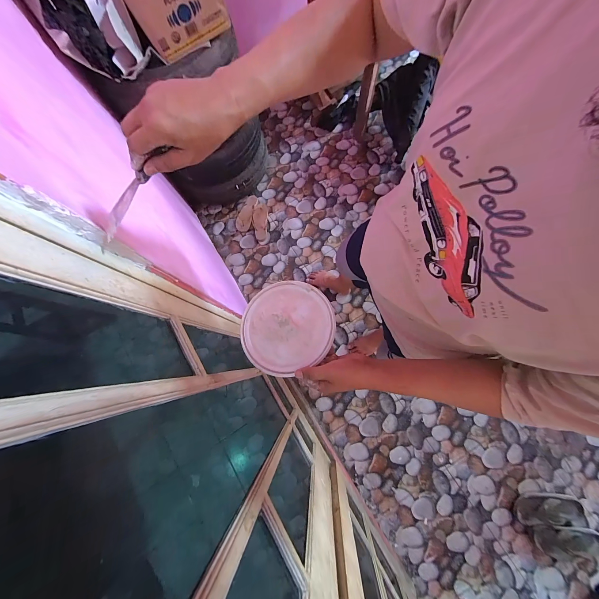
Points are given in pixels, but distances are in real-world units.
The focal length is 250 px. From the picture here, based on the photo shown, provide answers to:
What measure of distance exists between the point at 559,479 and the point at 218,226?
7.445ft

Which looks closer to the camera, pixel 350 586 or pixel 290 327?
pixel 290 327

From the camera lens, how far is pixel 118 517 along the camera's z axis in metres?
1.131

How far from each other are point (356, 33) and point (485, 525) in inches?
75.11

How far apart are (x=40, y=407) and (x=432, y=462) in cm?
157.1

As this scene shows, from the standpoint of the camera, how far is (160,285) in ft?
1.739

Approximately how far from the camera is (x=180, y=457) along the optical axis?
1.398m

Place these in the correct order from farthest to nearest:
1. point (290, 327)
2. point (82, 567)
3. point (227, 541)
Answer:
1. point (82, 567)
2. point (290, 327)
3. point (227, 541)

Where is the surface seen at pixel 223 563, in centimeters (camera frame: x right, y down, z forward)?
(-7.9, 27.4, 26.4)

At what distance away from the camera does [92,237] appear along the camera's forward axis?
377 mm

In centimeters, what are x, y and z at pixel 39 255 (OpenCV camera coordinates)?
(-28.3, -4.7, 27.6)

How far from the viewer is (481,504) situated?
4.079 ft

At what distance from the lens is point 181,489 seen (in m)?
1.261

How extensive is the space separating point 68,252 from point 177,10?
40.02 inches

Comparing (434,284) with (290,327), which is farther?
(290,327)

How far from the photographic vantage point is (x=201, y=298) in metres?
0.718

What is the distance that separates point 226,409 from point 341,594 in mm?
955

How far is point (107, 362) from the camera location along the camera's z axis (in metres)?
1.481

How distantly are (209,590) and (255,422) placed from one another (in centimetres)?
112.1

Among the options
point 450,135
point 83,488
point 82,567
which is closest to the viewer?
point 450,135

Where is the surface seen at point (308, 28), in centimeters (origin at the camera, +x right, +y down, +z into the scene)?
(1.0, -32.5, 30.5)

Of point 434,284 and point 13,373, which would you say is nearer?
point 434,284

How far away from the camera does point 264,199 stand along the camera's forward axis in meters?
1.559
